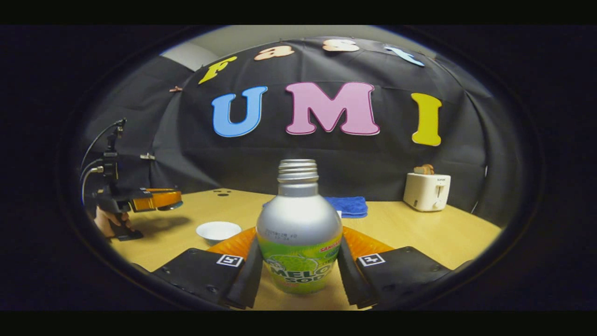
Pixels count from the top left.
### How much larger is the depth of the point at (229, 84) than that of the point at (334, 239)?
440 millimetres

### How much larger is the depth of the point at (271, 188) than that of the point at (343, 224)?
311 millimetres

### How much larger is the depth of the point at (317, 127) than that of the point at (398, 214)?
161 millimetres

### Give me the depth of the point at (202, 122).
575 millimetres

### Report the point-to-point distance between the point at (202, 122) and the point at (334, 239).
771 millimetres

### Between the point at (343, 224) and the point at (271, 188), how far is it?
409 millimetres

